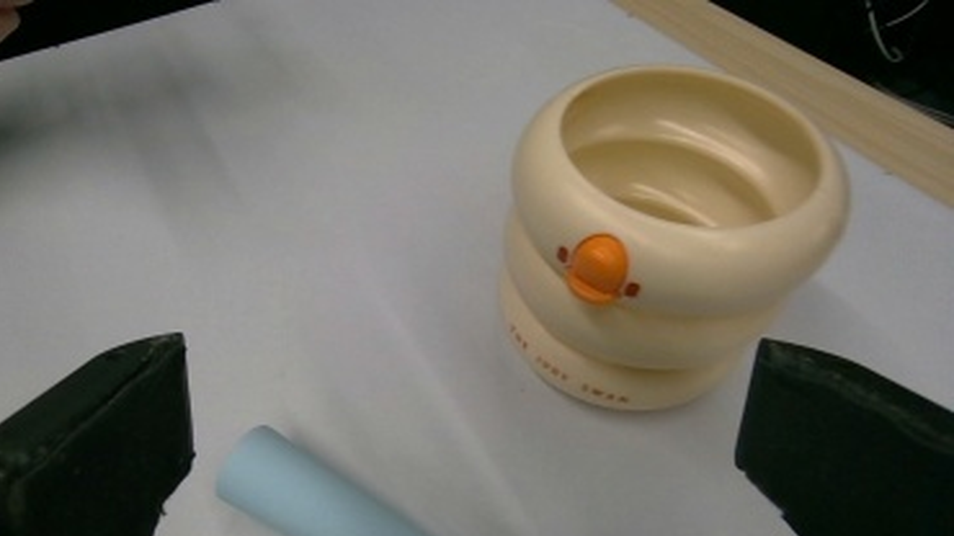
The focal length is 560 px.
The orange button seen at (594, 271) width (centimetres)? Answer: 1.5
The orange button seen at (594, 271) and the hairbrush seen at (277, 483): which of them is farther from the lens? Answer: hairbrush
